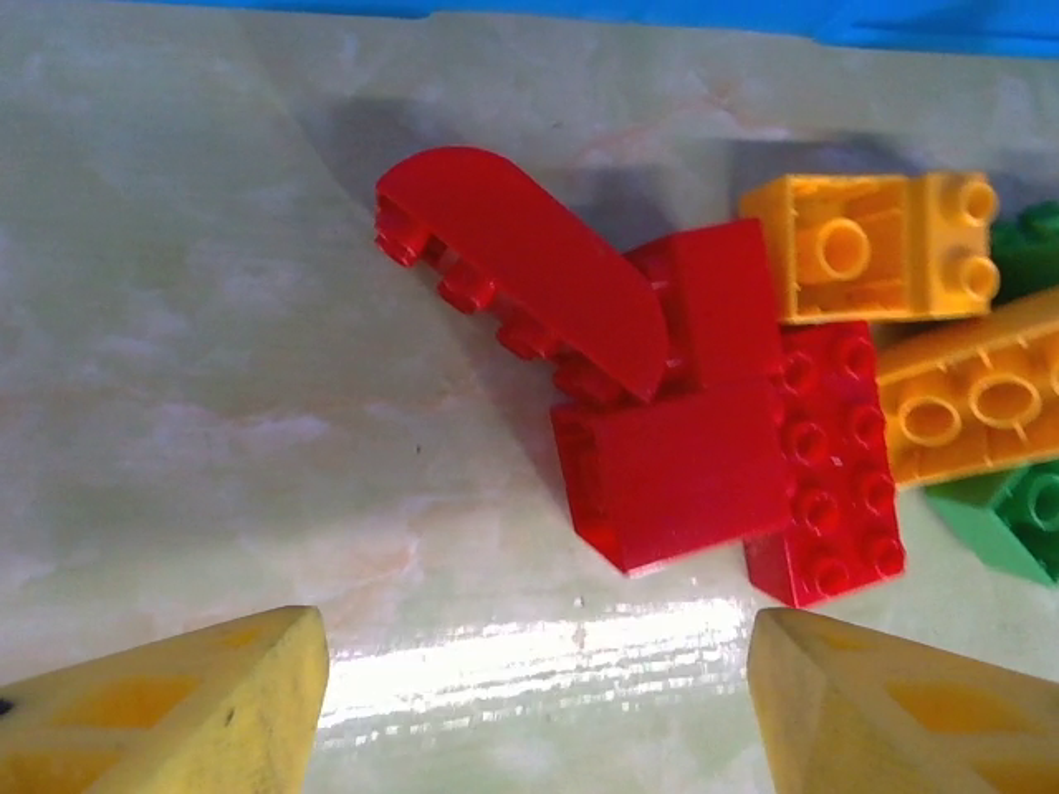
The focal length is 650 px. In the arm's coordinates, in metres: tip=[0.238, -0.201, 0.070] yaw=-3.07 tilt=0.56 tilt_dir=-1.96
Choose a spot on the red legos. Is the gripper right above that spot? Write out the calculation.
Red legos: at (679, 472)
Going straight down, the gripper lands at: (473, 521)
Error right in the image ≈ 0.036 m
Error up in the image ≈ 0.014 m
Image right, in the arm's axes = (cos(yaw), sin(yaw)) = (cos(-3.07), sin(-3.07)) = (-0.997, -0.072)
Image up, in the arm's axes = (-sin(yaw), cos(yaw)) = (0.072, -0.997)
Move = error right × image right + error up × image up = 0.036 × (-0.997, -0.072) + 0.014 × (0.072, -0.997) = (-0.035, -0.017) m
Goal = tip + move = (0.238, -0.201) + (-0.035, -0.017) = (0.203, -0.218) m
Distance to move = √((-0.035)² + (-0.017)²) = 0.039 m
Lined up (within 0.02 m)? 0.039 ≥ 0.02, so no
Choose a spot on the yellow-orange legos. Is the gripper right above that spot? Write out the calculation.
Yellow-orange legos: at (869, 250)
Going straight down, the gripper lands at: (473, 521)
Error right in the image ≈ 0.089 m
Error up in the image ≈ 0.064 m
Image right, in the arm's axes = (cos(yaw), sin(yaw)) = (cos(-3.07), sin(-3.07)) = (-0.997, -0.072)
Image up, in the arm's axes = (-sin(yaw), cos(yaw)) = (0.072, -0.997)
Move = error right × image right + error up × image up = 0.089 × (-0.997, -0.072) + 0.064 × (0.072, -0.997) = (-0.084, -0.070) m
Goal = tip + move = (0.238, -0.201) + (-0.084, -0.070) = (0.154, -0.271) m
Distance to move = √((-0.084)² + (-0.070)²) = 0.109 m
Lined up (within 0.02 m)? 0.109 ≥ 0.02, so no
